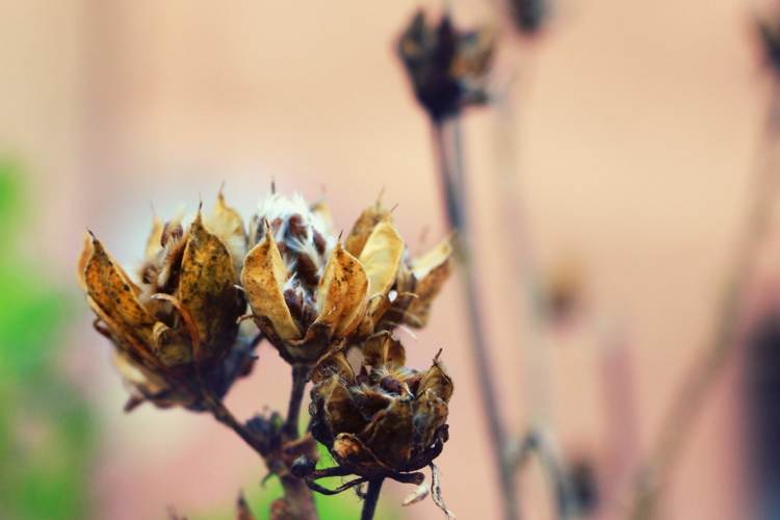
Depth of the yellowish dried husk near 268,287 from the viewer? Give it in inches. Its depth is about 4.8 inches.
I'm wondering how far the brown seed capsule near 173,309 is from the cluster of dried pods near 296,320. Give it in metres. Roughly 0.016 metres in a straight line.
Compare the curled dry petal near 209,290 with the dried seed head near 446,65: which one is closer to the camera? The curled dry petal is nearer the lens.
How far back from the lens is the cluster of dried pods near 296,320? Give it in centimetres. Approximately 12.5 centimetres.
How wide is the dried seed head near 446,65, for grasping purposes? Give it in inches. Looks like 0.8 inches.
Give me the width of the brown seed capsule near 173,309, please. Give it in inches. 0.8 inches
